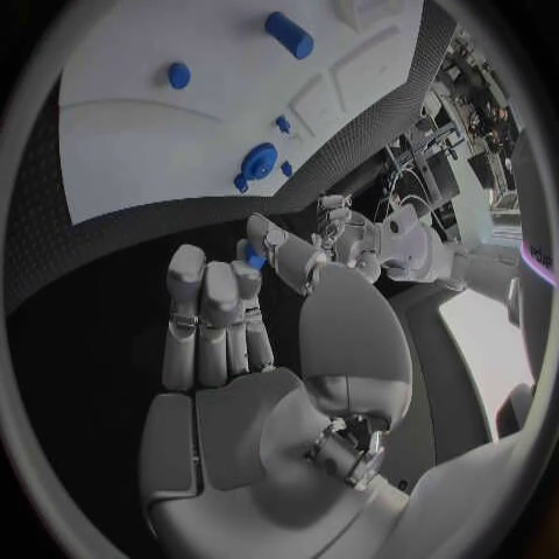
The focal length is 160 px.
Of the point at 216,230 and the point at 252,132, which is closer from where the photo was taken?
the point at 252,132

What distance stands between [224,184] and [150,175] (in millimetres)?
125

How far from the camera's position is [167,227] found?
0.231 metres

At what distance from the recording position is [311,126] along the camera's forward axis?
0.660ft

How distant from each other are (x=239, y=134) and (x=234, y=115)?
0.029m

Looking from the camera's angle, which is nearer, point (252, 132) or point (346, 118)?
point (252, 132)

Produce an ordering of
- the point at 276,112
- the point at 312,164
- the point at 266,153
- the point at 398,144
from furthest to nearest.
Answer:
the point at 398,144, the point at 312,164, the point at 266,153, the point at 276,112

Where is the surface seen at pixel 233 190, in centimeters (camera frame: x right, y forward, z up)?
(-7.6, 26.5, 13.2)

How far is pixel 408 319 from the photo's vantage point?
2000mm

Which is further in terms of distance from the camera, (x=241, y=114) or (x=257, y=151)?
(x=257, y=151)

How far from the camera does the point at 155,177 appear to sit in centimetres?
13.1

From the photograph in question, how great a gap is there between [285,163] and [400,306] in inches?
118.99

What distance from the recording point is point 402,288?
7.927 ft

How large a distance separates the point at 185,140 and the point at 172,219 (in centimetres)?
13.7

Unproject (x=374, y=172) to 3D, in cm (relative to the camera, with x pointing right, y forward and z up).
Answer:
(94.0, 118.4, 81.3)

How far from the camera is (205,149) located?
0.148m

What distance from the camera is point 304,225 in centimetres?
180.1

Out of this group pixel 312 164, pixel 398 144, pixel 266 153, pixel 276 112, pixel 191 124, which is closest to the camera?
pixel 191 124

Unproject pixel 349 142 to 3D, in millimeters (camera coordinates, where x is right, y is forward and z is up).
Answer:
(203, 337, 299)

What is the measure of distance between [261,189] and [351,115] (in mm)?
228

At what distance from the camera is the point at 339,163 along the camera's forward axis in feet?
1.484

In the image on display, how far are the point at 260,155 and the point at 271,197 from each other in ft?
0.732

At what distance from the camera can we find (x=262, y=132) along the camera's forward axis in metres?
0.175
